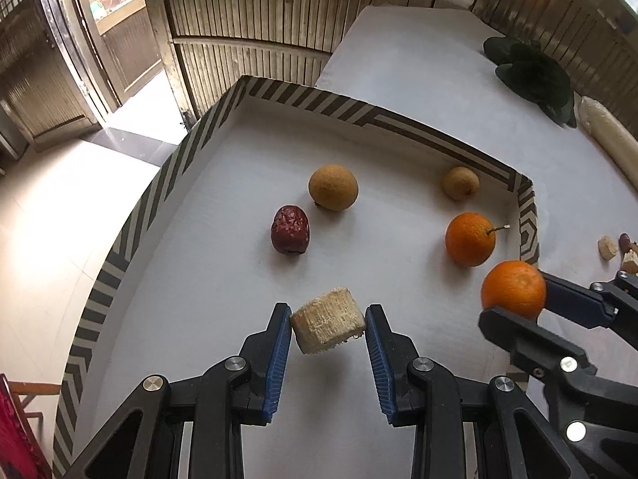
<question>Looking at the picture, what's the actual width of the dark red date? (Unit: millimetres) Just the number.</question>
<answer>20</answer>
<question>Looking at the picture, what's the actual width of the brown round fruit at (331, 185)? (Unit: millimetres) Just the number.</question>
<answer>28</answer>
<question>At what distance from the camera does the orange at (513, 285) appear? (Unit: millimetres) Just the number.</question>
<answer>101</answer>
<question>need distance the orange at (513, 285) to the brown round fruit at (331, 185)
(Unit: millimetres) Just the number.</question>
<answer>106</answer>
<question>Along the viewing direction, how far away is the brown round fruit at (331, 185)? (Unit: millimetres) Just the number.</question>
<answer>149</answer>
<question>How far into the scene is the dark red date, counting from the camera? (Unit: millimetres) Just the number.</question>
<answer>142</answer>
